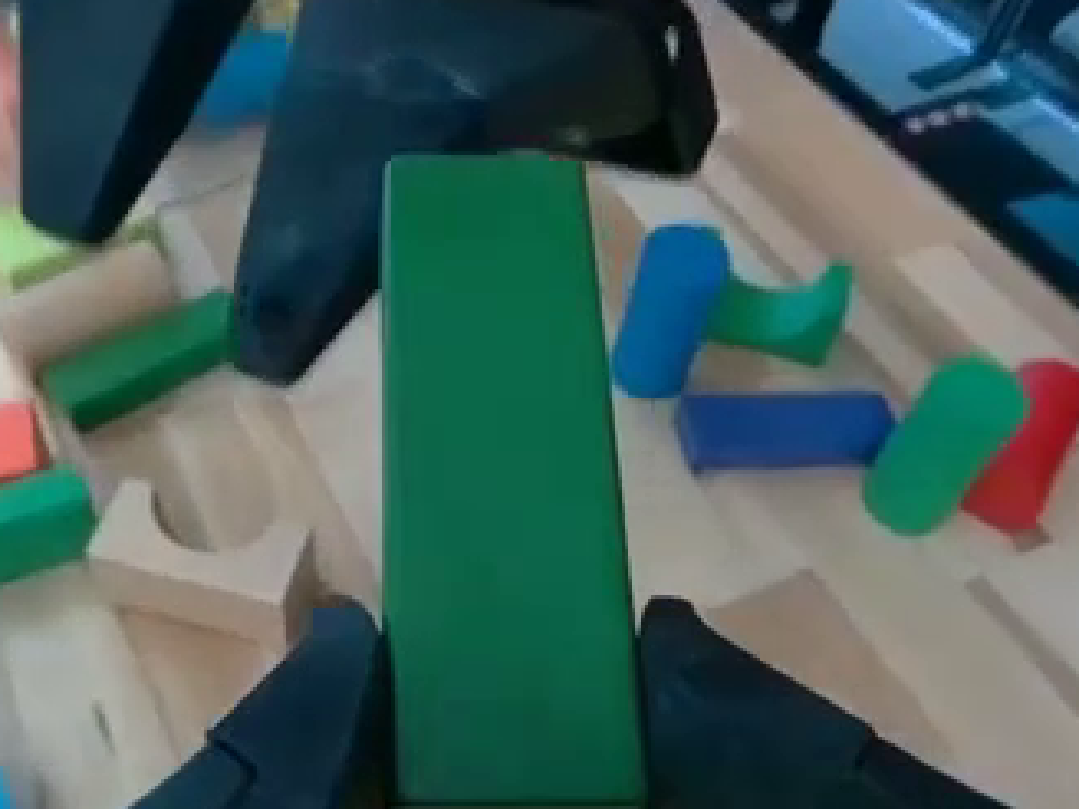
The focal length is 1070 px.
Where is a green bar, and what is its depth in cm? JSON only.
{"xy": [504, 514], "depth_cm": 10.3}
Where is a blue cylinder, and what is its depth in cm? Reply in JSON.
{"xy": [679, 281], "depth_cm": 34.8}
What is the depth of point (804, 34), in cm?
78.6
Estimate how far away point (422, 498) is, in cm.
10.4
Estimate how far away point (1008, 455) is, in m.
0.353
